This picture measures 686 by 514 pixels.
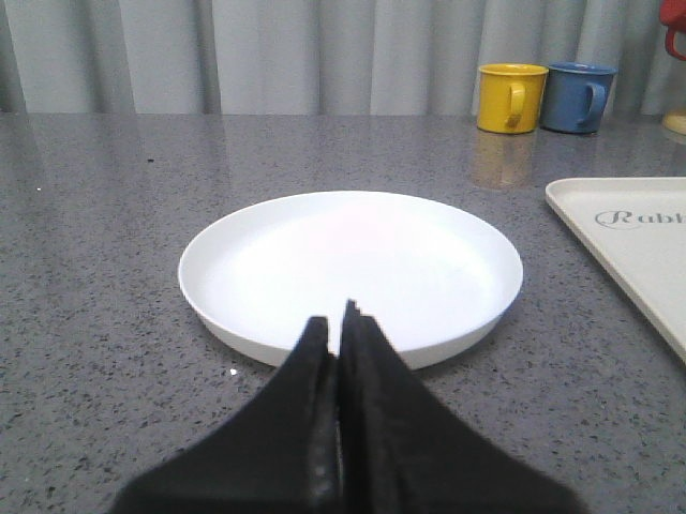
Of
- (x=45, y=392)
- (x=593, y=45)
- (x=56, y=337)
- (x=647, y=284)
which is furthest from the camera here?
(x=593, y=45)

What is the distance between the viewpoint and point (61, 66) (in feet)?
2.236

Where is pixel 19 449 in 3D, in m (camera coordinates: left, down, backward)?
(0.118, 0.079, -0.193)

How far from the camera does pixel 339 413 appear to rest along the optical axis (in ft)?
0.352

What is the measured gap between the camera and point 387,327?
0.845 feet

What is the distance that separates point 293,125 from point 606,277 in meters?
0.437

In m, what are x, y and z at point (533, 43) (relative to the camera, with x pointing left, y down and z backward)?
(-0.240, -0.241, -0.671)

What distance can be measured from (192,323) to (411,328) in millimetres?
110

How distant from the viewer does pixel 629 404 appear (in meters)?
0.213

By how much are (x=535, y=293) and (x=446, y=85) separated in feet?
1.547

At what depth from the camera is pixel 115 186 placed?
449 mm

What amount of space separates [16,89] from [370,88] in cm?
47.5

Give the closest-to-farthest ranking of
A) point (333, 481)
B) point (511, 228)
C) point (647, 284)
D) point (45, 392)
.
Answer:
point (333, 481) → point (45, 392) → point (647, 284) → point (511, 228)

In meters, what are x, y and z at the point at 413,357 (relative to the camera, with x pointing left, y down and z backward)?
(-0.029, 0.051, -0.217)

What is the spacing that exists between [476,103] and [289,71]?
0.823 feet

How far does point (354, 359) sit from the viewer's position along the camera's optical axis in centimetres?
10.1

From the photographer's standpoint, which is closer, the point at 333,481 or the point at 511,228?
the point at 333,481

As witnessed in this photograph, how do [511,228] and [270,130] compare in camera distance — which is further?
[270,130]

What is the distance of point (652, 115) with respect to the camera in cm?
70.0

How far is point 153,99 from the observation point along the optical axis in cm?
70.1

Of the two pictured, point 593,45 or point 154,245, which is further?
point 593,45

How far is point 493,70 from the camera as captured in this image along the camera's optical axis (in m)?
0.632

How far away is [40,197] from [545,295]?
0.387 metres
